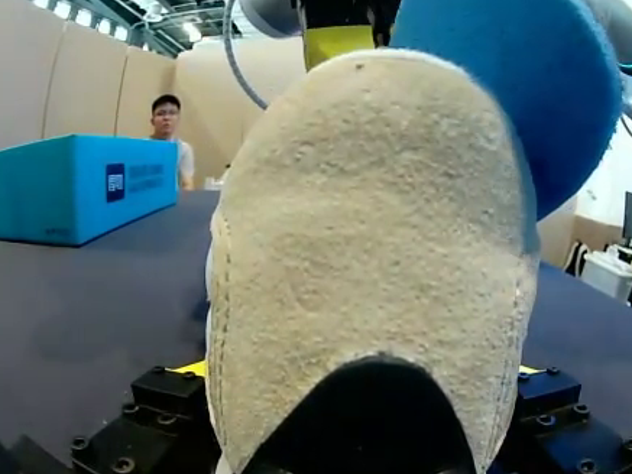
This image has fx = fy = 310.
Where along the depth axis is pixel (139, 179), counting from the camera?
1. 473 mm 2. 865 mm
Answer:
1. 473 mm
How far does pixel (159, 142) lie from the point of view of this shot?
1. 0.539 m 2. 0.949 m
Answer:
1. 0.539 m
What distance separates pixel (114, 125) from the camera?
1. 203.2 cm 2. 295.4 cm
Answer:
1. 203.2 cm
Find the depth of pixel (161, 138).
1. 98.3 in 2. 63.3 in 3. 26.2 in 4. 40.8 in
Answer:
2. 63.3 in
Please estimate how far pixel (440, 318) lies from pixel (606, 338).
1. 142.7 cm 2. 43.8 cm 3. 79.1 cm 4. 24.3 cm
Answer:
4. 24.3 cm
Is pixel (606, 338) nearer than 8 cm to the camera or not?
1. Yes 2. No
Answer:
2. No
